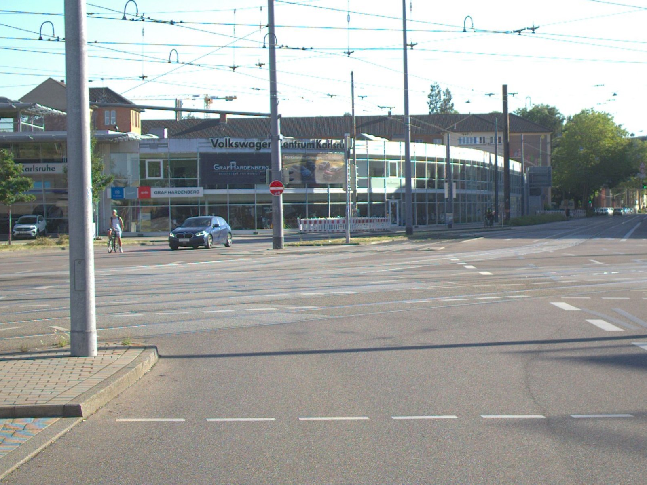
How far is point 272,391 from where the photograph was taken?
40.2ft

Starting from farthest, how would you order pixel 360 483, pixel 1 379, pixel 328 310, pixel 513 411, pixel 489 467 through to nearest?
pixel 328 310 → pixel 1 379 → pixel 513 411 → pixel 489 467 → pixel 360 483

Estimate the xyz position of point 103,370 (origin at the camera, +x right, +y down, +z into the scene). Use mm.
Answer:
(-2000, 1159, 12641)

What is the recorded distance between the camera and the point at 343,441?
9.58 meters

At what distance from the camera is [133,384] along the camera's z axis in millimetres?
11967

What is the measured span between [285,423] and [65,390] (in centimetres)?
198

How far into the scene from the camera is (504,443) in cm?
945

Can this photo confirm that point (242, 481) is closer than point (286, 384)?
Yes

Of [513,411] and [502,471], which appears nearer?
[502,471]

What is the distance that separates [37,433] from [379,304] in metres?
13.2

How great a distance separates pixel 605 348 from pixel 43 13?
14.2 m

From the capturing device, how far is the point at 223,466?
8605mm

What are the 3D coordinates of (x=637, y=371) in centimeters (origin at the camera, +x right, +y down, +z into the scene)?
(319, 130, 1403)

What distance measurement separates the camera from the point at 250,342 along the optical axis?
646 inches

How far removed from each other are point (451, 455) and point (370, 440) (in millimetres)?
757

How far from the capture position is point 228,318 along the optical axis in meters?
20.1

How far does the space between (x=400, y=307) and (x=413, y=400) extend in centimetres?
1003

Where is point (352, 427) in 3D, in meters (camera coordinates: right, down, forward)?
(0.21, 1.35, 10.20)

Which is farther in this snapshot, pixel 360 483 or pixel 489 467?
pixel 489 467

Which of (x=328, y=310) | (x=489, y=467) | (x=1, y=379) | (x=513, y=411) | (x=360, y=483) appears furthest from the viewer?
(x=328, y=310)

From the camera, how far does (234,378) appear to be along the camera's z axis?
43.2 feet

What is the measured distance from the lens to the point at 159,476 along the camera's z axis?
330 inches

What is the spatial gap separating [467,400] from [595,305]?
1063 cm
